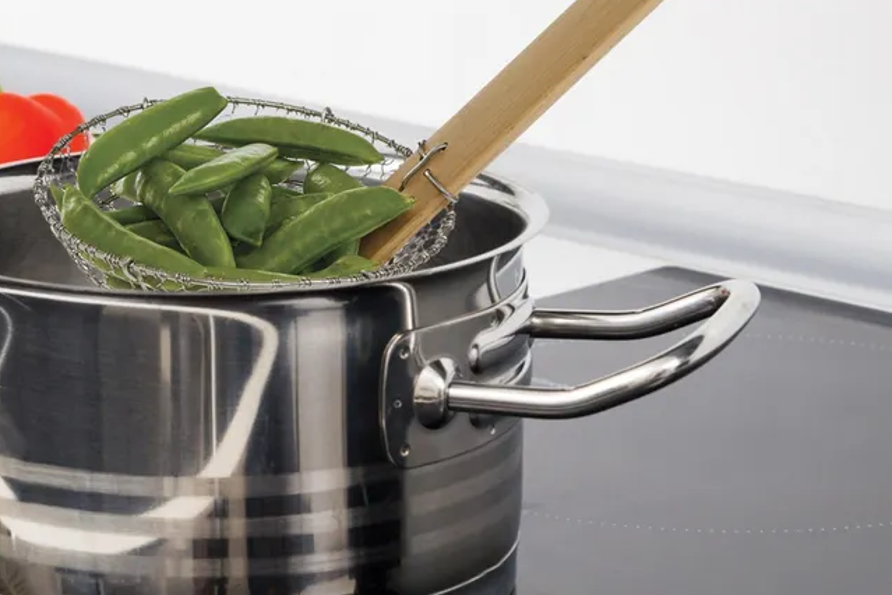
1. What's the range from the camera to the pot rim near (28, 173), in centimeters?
97.1 cm
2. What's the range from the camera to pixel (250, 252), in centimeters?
90.1 cm
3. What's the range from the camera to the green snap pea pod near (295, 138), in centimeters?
92.5 cm
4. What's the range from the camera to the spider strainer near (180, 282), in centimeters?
86.5 cm
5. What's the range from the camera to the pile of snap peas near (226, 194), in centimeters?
90.9 cm
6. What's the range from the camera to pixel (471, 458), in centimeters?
83.9 cm
